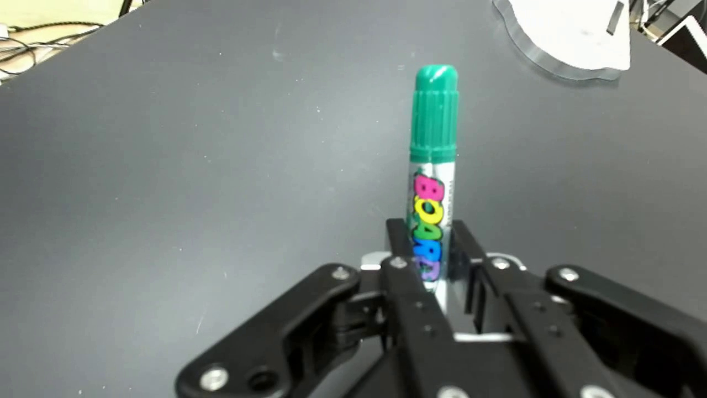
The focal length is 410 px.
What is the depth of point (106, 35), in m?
0.344
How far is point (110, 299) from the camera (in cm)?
25.4
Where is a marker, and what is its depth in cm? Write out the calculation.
Position in the image: (435, 100)
Opposite edges: (408, 185), (453, 187)
Span in pixels = √((453 − 408)² + (187 − 185)²) = 45 px
True span ≈ 1.7 cm
Depth = focal length × true span ÷ span in pixels = 410 × 1.7 ÷ 45 = 15.5 cm
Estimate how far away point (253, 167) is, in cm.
32.4
